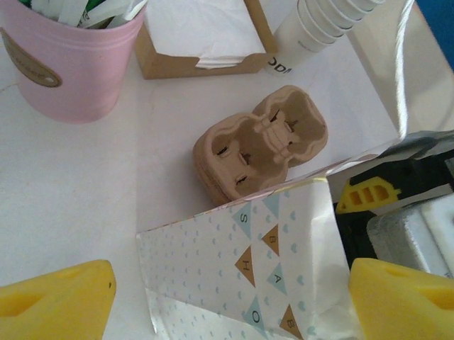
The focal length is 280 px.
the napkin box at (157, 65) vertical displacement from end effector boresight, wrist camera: 4 centimetres up
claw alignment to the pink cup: 13 centimetres to the left, 5 centimetres up
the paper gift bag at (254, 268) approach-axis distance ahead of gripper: 2 centimetres
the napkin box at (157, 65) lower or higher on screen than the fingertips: higher
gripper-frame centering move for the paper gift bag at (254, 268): 1 centimetre to the right, 2 centimetres down
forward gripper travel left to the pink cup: 17 centimetres
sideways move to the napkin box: 9 centimetres to the left
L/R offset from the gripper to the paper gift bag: 1 centimetre to the right
